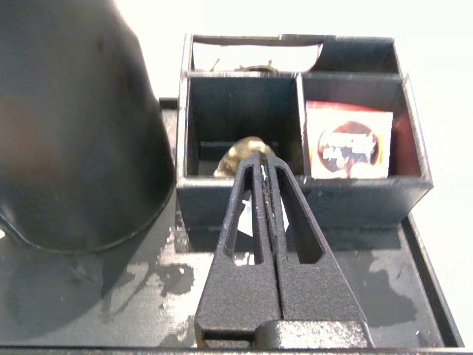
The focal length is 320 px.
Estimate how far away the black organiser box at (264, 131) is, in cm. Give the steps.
Real span ~ 16.4 cm
Edge pixels: (178, 131), (420, 131)
Span in the image = 420 - 178 = 242 px
Depth = focal length * real span / span in the image = 320 * 16.4 / 242 = 21.7 cm
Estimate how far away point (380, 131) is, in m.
0.244
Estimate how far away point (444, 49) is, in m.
0.387
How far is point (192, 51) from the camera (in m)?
0.224
